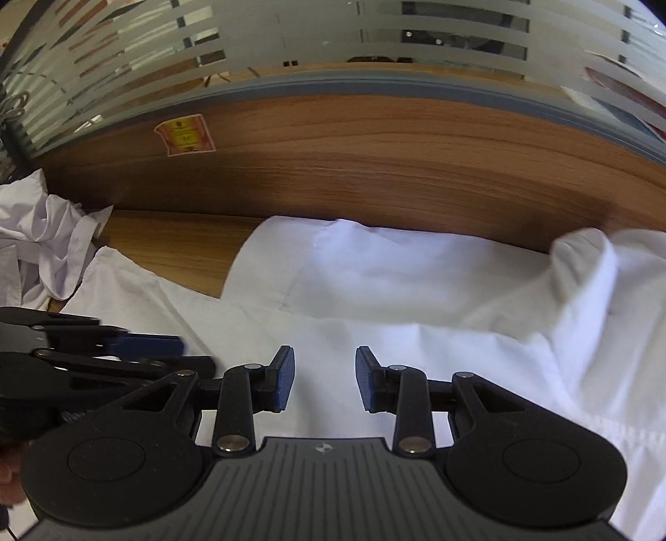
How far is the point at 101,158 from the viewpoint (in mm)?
299

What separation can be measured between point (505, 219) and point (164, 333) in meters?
0.317

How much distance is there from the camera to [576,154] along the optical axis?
15.8 cm

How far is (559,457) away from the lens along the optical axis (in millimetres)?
44

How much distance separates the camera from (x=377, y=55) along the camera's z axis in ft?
0.569

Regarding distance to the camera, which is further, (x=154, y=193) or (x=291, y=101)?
(x=154, y=193)

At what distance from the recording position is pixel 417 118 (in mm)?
192

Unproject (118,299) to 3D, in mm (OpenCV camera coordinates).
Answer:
(-223, 15, 297)

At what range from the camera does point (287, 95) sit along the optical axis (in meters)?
0.205

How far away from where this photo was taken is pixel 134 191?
13.53 inches

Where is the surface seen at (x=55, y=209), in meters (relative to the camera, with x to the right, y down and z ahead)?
(-0.351, -0.100, 0.297)

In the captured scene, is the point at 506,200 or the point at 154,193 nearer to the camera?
the point at 506,200

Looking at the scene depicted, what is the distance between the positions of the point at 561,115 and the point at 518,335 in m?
0.169

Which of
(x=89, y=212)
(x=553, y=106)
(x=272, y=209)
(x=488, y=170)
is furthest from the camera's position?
(x=89, y=212)

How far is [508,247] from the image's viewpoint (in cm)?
24.8

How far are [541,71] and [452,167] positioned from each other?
0.108 meters

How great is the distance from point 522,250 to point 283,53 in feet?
0.850

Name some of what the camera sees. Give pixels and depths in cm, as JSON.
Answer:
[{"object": "raised wooden back panel", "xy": [375, 167], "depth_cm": 23.6}]
